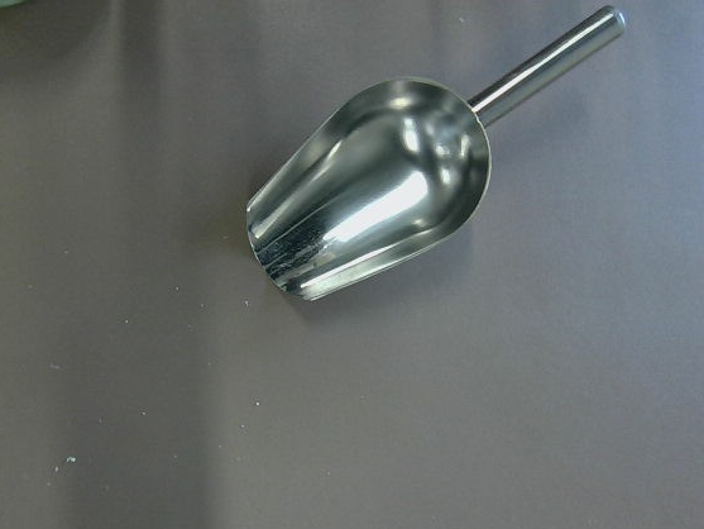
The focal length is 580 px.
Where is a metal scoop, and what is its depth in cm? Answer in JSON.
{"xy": [391, 176], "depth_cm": 34.5}
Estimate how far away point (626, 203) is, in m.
0.37
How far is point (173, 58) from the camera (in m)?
0.37
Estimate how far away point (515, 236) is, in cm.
37.0
